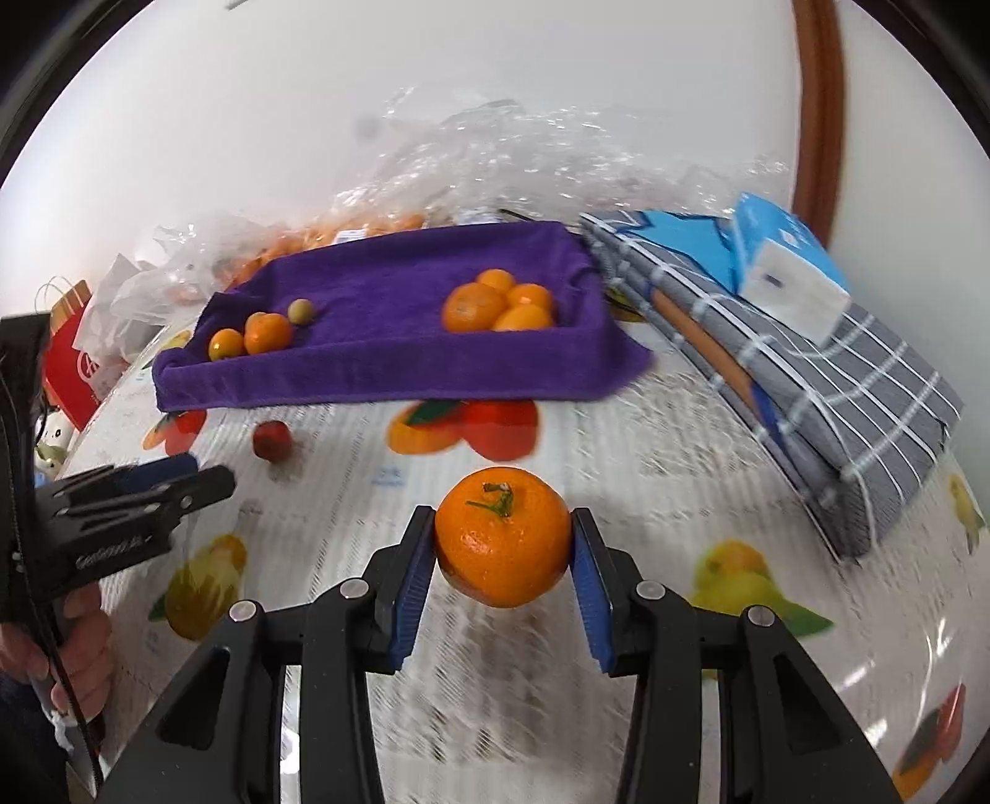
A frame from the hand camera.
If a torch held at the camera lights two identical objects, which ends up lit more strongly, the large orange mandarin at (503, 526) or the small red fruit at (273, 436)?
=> the large orange mandarin
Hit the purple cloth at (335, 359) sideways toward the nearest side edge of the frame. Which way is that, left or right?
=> left
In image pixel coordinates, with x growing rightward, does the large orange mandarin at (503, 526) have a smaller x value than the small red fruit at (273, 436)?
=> no
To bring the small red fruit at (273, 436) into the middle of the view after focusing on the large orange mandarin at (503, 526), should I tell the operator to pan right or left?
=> left
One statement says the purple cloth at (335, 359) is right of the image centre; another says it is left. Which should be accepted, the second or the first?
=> the second
